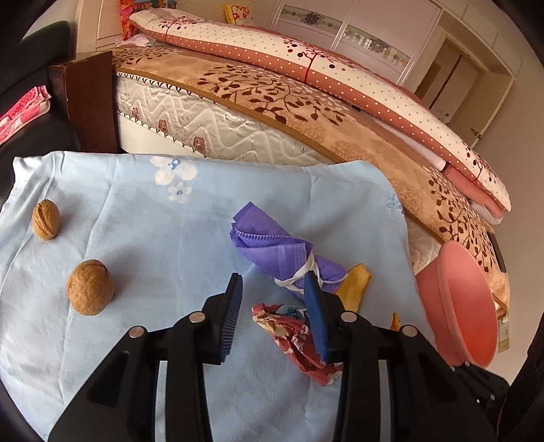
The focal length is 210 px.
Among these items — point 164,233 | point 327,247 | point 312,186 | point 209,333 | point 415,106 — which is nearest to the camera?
point 209,333

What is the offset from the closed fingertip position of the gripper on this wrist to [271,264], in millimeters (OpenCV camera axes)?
(0, -8, 7)

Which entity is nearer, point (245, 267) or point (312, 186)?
point (245, 267)

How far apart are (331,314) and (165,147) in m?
0.652

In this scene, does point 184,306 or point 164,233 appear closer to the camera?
point 184,306

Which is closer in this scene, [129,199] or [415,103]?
[129,199]

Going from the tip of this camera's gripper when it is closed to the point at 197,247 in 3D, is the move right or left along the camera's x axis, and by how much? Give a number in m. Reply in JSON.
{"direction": "left", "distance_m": 0.059}

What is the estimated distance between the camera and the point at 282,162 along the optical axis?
43.4cm

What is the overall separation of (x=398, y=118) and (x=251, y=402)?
2.100 feet

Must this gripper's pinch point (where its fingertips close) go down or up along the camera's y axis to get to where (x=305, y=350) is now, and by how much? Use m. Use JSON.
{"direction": "down", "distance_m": 0.051}

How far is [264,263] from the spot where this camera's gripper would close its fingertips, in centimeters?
1.3

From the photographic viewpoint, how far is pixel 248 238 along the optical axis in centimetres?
13.7

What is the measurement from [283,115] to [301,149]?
3.02 inches

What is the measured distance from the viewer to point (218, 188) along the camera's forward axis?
0.627 ft

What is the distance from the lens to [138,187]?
163 millimetres

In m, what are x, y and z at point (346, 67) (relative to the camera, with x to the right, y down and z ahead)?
(0.206, -0.439, 0.440)

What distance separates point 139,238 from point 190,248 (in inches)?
1.71

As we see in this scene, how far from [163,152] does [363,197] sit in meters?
0.597

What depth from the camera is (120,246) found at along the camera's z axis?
0.132 m

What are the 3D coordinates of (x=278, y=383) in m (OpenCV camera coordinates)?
(0.004, 0.110, 0.114)

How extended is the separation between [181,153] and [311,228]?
50.3 centimetres

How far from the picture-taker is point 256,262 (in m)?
0.138

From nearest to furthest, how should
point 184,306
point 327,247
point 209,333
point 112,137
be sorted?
1. point 209,333
2. point 184,306
3. point 327,247
4. point 112,137

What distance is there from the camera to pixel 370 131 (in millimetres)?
430

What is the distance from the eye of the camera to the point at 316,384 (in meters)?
0.120

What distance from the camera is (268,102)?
1.232 ft

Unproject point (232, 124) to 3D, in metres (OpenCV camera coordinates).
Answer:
(-0.091, -0.222, 0.427)
